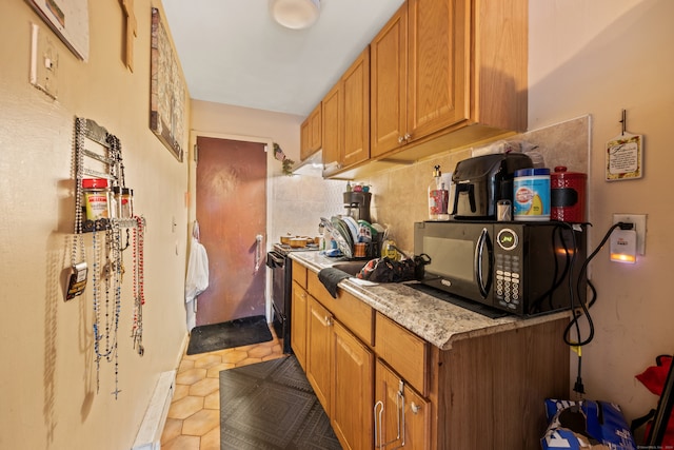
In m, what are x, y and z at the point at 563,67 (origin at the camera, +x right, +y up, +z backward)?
(0.87, 0.60, -1.02)

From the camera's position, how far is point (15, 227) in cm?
50

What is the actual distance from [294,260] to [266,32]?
160 cm

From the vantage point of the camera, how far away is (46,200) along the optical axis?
583 millimetres

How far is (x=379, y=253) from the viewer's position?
2.04 meters

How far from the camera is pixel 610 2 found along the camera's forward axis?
88 centimetres

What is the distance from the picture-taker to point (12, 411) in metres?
0.48

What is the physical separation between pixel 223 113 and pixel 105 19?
2124 millimetres

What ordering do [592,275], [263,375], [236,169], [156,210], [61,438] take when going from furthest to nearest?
[236,169], [263,375], [156,210], [592,275], [61,438]

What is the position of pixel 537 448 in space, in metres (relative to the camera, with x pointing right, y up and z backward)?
(0.68, -0.76, -0.90)

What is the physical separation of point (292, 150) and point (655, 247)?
9.53 ft

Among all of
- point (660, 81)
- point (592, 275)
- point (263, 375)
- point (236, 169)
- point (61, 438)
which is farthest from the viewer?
point (236, 169)

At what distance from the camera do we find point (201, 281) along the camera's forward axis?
2.64 metres

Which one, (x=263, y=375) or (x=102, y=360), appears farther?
(x=263, y=375)

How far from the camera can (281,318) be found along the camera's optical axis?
238cm

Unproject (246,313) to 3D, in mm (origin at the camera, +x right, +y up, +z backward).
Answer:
(-1004, -987, -2967)

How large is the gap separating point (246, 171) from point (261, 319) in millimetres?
1666

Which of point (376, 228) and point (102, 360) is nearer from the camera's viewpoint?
point (102, 360)

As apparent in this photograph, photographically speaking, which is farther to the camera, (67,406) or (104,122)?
(104,122)

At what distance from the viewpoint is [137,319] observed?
3.67 feet

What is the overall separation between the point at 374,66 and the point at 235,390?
2315mm

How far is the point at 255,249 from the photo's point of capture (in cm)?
299

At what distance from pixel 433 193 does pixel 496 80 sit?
0.51 metres
